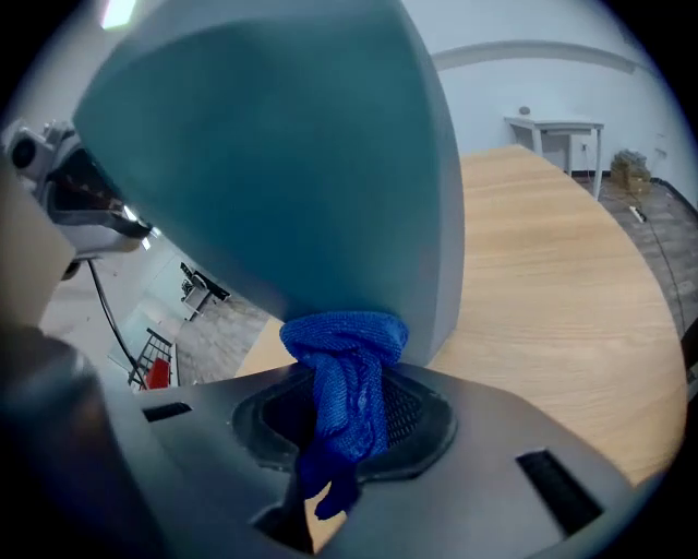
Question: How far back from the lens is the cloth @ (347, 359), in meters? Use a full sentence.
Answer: From where the picture was taken, the cloth @ (347, 359) is about 0.083 m away.

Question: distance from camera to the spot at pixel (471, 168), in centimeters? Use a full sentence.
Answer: Seen from the camera, the spot at pixel (471, 168) lies at a depth of 42.5 cm.

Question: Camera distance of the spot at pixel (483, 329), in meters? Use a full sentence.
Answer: The range from the camera to the spot at pixel (483, 329) is 0.171 m.

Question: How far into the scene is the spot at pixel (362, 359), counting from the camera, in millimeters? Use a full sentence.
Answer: In this image, the depth of the spot at pixel (362, 359) is roughly 81 mm.

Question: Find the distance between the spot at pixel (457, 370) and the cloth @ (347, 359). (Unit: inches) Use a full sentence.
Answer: The spot at pixel (457, 370) and the cloth @ (347, 359) sit about 6.6 in from each other.

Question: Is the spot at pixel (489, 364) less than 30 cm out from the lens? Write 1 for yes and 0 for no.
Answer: 1

